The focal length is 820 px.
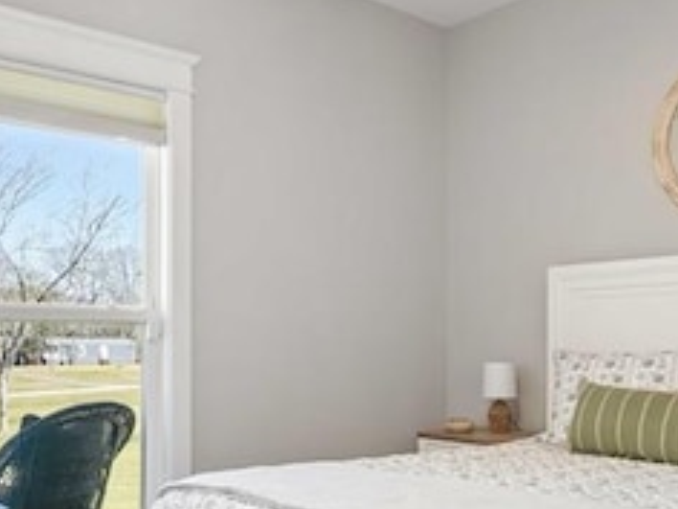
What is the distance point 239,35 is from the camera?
3.84m

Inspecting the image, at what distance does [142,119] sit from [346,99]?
1150 mm

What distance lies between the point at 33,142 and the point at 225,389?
1.29m

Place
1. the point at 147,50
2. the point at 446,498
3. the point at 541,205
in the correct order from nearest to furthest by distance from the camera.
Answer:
1. the point at 446,498
2. the point at 147,50
3. the point at 541,205

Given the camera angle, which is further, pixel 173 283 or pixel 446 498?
pixel 173 283

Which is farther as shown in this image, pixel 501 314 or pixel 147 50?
pixel 501 314

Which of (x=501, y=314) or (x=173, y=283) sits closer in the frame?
(x=173, y=283)

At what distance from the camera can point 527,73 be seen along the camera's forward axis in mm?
4347

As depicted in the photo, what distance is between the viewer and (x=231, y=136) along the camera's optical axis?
376cm

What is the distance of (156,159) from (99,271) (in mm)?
551

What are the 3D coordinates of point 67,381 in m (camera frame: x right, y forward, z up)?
(-1.09, 3.23, -0.51)

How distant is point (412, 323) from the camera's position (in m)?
4.44

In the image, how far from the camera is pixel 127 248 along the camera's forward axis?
3.47m

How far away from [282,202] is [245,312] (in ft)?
1.83

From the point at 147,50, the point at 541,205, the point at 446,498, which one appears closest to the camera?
the point at 446,498

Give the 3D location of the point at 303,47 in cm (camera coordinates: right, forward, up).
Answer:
(-18, 408, 97)

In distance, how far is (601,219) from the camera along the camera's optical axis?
396cm

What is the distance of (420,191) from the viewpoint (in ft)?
15.0

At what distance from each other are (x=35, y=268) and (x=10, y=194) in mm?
299

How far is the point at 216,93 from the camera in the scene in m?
3.73

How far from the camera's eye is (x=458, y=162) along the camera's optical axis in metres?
4.67

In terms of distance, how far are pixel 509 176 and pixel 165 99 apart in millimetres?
1837

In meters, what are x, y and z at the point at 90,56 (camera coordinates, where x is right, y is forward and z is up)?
(-0.98, 3.32, 0.76)
